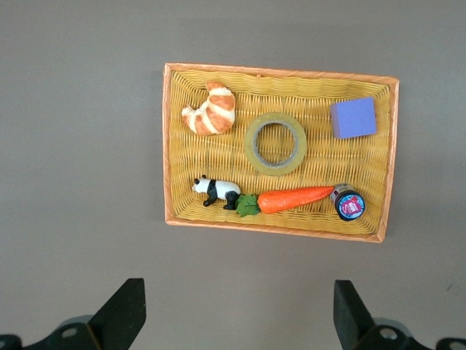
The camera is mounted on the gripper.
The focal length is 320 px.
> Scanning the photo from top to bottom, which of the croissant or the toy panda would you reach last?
the toy panda
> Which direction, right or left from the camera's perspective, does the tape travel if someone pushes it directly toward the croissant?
left
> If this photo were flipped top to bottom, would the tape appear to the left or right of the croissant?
right
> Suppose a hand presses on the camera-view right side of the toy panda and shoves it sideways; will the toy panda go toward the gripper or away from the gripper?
away from the gripper
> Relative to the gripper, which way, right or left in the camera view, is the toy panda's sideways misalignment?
left
